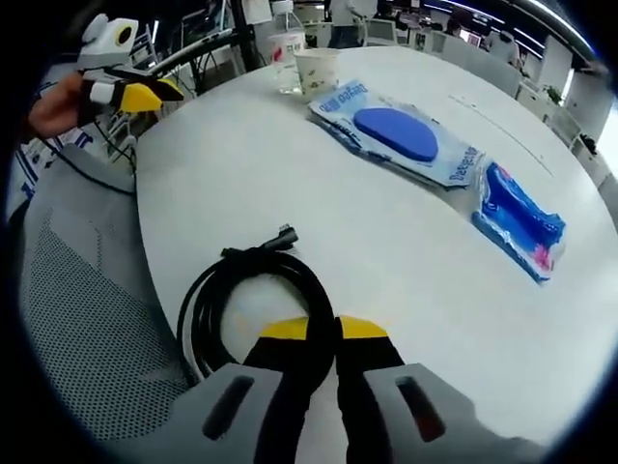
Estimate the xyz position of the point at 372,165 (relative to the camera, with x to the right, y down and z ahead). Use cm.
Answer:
(5.4, -6.0, 19.1)

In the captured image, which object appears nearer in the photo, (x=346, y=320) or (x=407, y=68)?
(x=346, y=320)

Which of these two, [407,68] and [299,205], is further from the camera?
[407,68]

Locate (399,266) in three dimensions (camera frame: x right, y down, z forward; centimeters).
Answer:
(5.9, 2.9, 13.8)

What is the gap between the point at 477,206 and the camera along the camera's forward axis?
0.485 feet

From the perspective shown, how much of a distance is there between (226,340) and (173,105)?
1.801 m

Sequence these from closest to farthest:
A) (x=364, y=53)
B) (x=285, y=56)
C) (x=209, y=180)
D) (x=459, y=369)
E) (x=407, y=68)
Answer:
(x=459, y=369) < (x=209, y=180) < (x=285, y=56) < (x=407, y=68) < (x=364, y=53)

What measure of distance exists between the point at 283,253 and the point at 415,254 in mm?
97

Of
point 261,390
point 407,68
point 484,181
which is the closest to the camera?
point 261,390

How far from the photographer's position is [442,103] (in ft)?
0.908

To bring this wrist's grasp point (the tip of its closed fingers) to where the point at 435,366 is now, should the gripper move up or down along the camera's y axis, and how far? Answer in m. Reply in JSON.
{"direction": "down", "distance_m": 0.039}

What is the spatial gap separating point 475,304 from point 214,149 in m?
0.321

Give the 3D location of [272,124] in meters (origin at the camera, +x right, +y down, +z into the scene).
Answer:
(-0.059, -0.136, 0.244)

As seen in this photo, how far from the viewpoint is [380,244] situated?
0.148 metres

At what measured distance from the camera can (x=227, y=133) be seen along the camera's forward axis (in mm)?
245

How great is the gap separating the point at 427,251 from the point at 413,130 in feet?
0.484

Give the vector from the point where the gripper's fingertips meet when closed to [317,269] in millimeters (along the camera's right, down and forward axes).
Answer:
(-11, -26, 13)

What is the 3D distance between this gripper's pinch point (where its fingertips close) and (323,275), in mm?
26

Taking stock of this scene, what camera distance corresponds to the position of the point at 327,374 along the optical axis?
10.0 cm

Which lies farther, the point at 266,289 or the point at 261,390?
the point at 266,289

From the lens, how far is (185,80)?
1.016 meters

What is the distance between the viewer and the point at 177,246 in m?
0.157

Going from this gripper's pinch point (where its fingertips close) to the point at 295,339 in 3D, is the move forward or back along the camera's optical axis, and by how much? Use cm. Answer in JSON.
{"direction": "back", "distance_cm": 4.9}

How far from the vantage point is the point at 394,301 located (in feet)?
0.410

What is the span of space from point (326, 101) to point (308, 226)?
180 mm

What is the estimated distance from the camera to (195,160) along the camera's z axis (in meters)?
0.221

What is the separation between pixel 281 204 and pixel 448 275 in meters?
0.148
